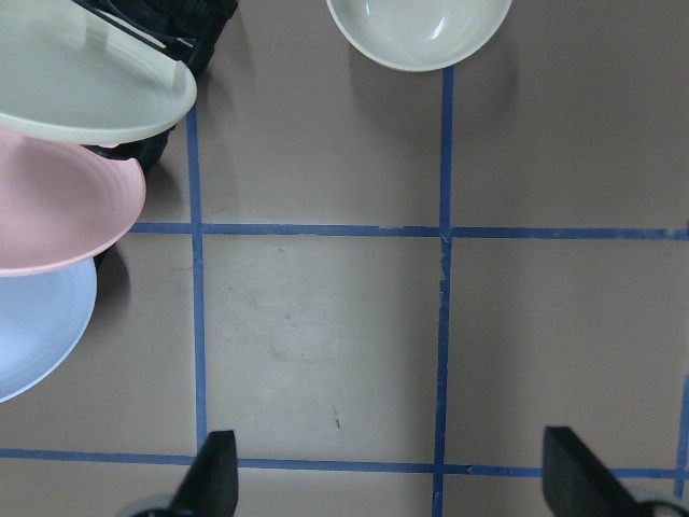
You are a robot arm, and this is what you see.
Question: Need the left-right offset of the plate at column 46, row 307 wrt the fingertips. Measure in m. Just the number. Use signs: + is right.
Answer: -0.290

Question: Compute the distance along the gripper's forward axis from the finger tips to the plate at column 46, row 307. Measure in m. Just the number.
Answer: 0.294

